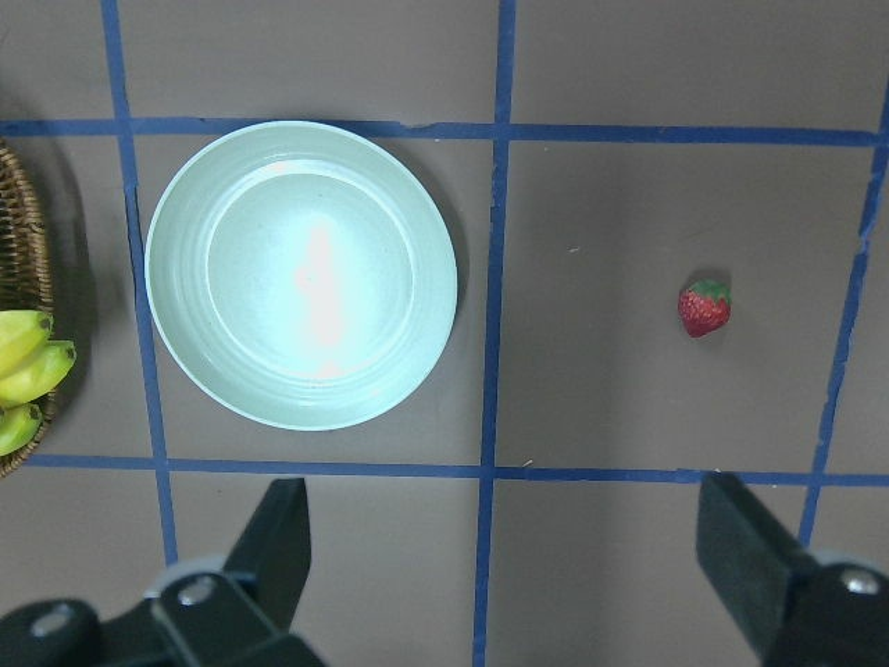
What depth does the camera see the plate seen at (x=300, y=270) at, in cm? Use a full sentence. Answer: The range from the camera to the plate seen at (x=300, y=270) is 42.7 cm.
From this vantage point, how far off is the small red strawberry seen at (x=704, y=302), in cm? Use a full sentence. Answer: The camera is separated from the small red strawberry seen at (x=704, y=302) by 41.2 cm.
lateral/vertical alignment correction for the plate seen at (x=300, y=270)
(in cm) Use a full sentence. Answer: Getting the TCP in line with the plate seen at (x=300, y=270) takes 12.0 cm left and 2.2 cm up.
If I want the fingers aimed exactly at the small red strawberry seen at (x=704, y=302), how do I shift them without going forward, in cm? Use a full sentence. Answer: Lining the jaws up with the small red strawberry seen at (x=704, y=302) requires a translation of 14.1 cm right and 0.4 cm up.
